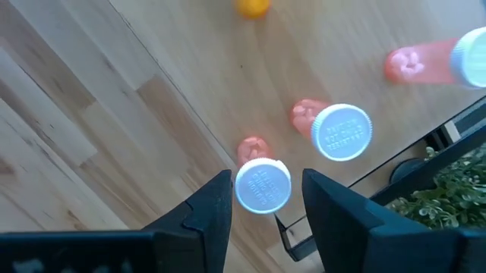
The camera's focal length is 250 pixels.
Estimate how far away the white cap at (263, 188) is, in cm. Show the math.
Actual size ~ 2.4 cm
Opposite edges: (263, 158), (263, 213)
Size in pixels = 213 - 158 = 55 px
Depth = focal length * actual size / size in pixels = 250 * 2.4 / 55 = 10.9 cm
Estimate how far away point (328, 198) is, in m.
0.08
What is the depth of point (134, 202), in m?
0.33
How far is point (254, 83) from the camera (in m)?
0.16
